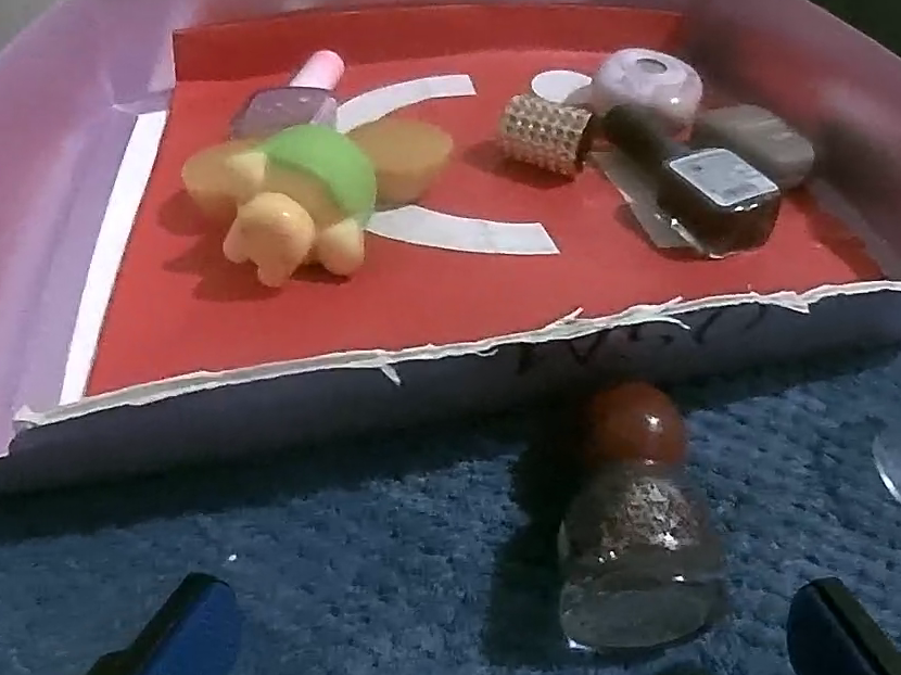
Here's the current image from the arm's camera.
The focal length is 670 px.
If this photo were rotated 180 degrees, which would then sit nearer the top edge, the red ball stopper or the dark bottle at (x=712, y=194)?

The red ball stopper.

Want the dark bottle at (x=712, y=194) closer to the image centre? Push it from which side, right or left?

Right.

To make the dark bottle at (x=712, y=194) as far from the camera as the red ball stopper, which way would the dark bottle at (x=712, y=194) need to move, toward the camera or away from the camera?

Toward the camera.

